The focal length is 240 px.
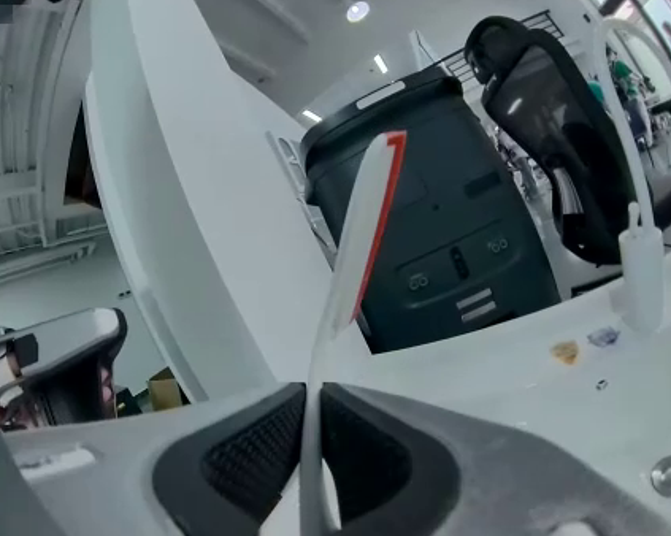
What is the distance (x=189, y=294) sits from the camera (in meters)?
0.289

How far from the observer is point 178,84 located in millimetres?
272

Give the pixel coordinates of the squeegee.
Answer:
(352, 235)

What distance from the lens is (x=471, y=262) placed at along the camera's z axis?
0.576 m

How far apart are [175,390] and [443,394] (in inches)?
48.77

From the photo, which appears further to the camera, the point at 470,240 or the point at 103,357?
the point at 470,240

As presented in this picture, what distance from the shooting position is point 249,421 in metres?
0.067

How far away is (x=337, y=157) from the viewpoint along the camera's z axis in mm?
602

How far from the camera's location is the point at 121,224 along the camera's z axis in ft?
2.867

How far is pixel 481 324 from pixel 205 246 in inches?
26.03

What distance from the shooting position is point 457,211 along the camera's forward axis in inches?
22.24

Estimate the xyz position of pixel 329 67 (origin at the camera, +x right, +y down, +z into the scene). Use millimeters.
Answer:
(-57, -4539, 4457)

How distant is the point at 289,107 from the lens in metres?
5.037

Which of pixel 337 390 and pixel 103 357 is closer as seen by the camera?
pixel 337 390

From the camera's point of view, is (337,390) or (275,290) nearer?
(337,390)

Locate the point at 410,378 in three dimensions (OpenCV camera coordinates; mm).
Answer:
(117, 171, 350)

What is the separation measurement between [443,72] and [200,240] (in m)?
0.669

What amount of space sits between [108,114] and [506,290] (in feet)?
3.208
